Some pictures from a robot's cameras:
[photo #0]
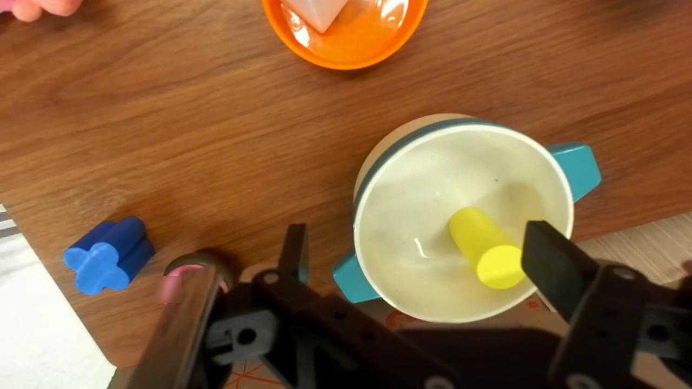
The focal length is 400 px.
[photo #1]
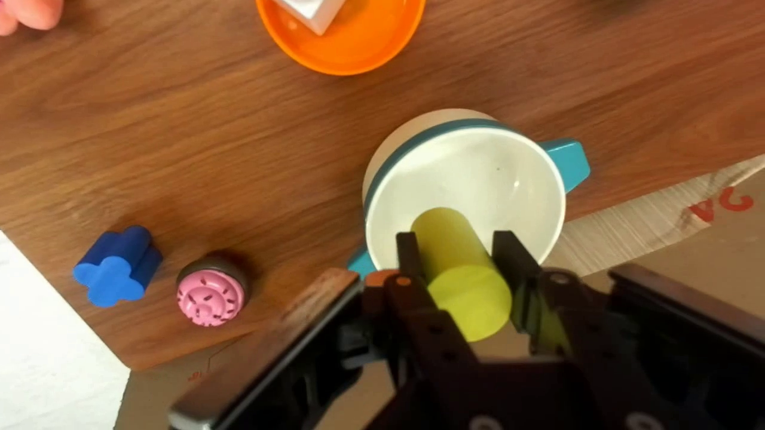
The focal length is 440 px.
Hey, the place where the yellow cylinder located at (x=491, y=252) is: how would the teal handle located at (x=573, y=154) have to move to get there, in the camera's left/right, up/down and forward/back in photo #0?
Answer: 1.5 inches left / 2.2 inches down / 0.6 inches forward
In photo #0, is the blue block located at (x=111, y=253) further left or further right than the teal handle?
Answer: left
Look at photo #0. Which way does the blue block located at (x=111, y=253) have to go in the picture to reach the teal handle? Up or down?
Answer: up
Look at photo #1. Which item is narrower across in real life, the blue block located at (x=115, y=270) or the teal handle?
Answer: the teal handle
